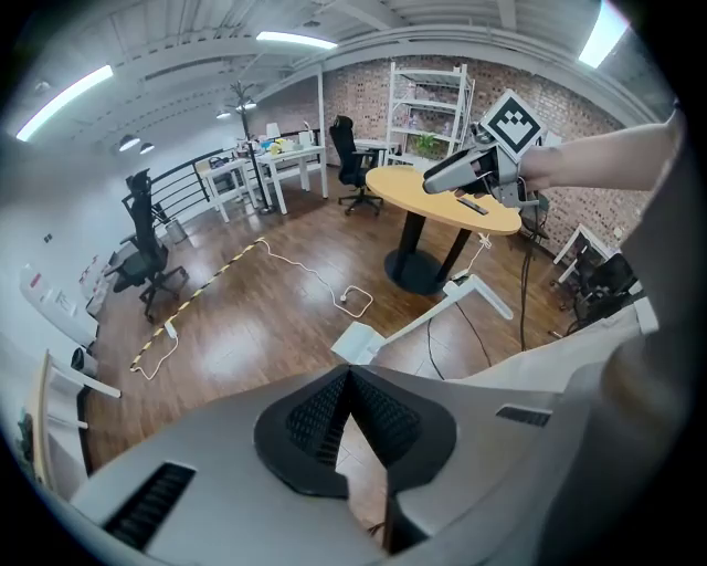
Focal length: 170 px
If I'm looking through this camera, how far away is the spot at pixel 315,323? Maybe 106.8 centimetres.
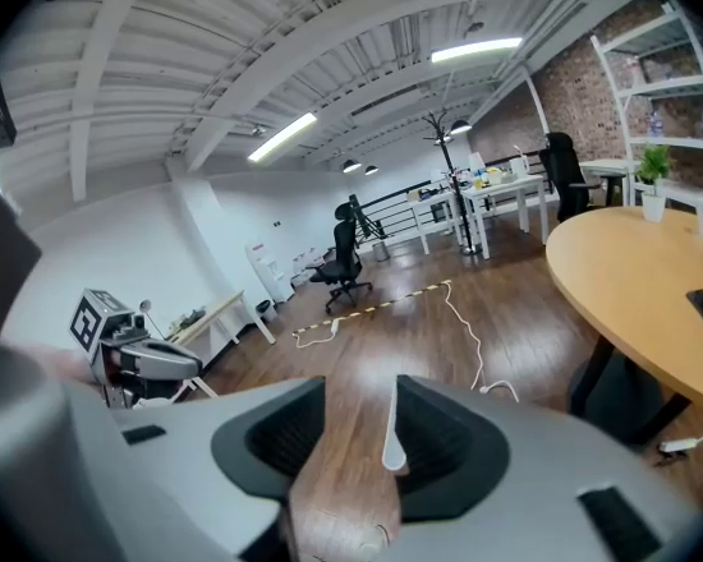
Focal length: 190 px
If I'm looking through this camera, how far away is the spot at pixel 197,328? Maybe 145.1 centimetres.
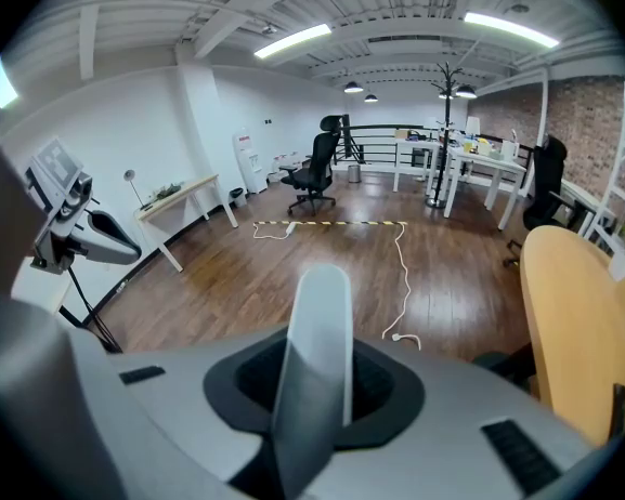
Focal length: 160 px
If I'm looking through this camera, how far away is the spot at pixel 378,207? Maybe 186.7 centimetres.
